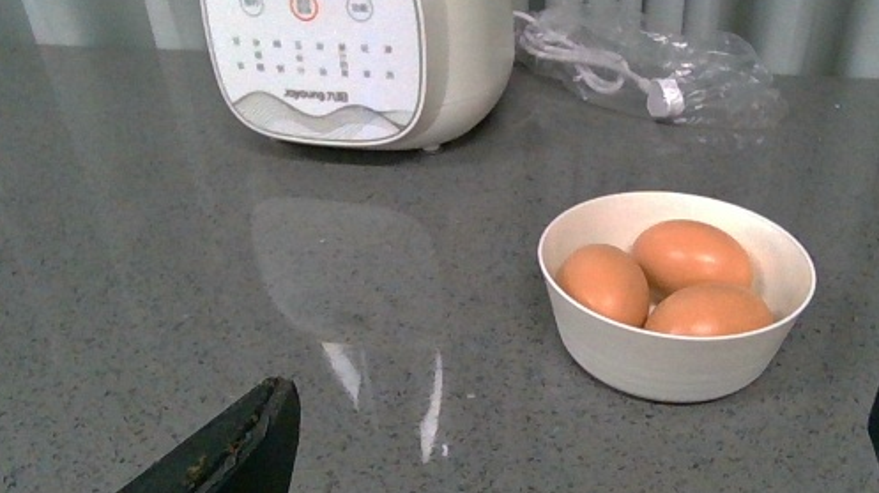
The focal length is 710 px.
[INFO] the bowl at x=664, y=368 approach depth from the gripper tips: 135 mm
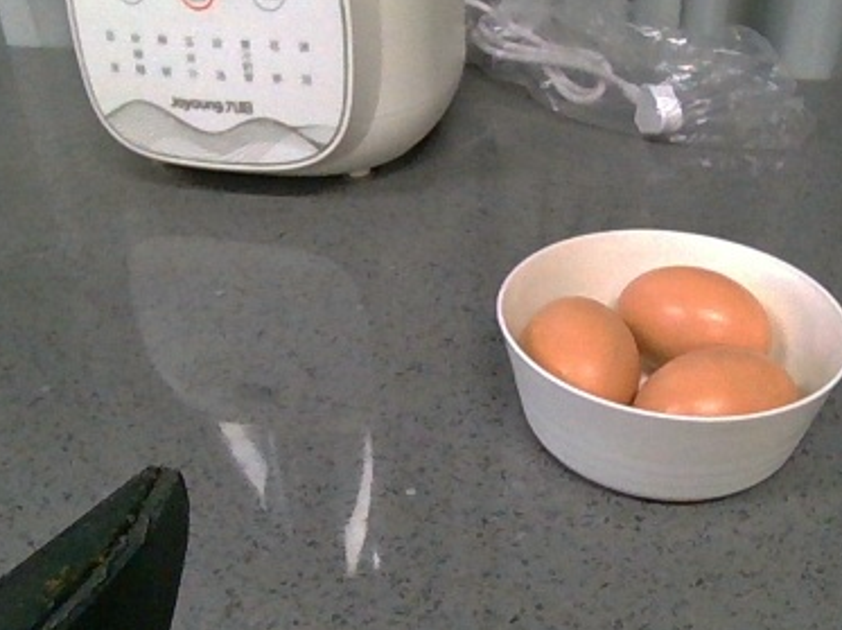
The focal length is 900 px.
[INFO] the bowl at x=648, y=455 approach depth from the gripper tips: 135 mm
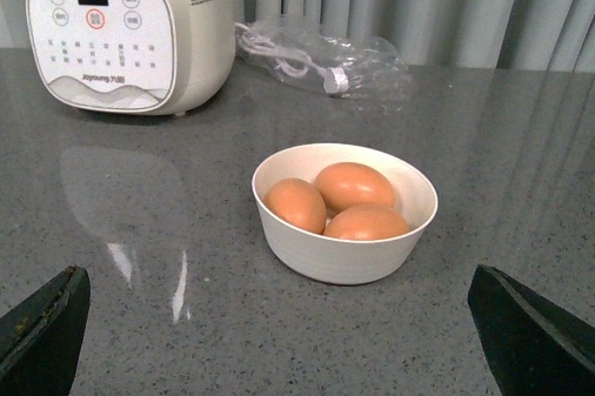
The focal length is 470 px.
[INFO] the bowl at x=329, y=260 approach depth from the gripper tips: 136 mm
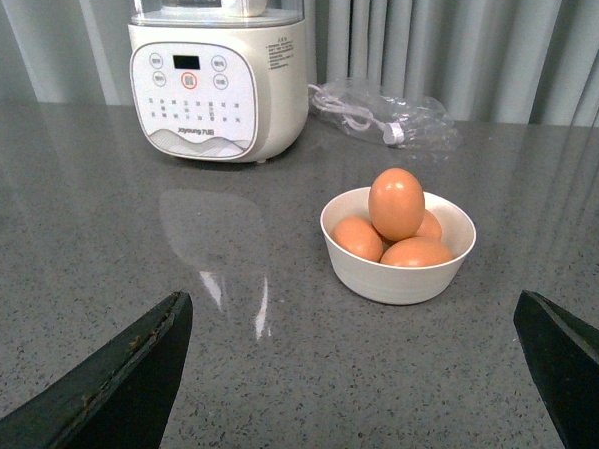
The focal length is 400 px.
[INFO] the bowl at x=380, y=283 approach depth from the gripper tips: 141 mm
